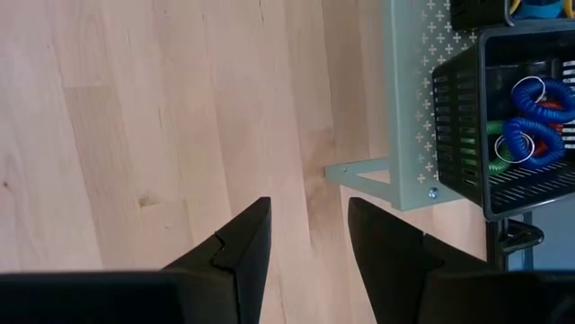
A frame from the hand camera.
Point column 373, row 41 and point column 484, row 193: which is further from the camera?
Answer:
I think point column 373, row 41.
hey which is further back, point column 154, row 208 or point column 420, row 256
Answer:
Point column 154, row 208 is deeper.
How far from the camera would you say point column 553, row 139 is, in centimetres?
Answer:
About 23 cm from the camera.
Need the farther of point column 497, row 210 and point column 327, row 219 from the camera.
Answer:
I think point column 327, row 219.
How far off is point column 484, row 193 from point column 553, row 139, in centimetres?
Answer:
Approximately 11 cm.
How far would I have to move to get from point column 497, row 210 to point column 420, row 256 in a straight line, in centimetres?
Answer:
Best guess: 16 cm.
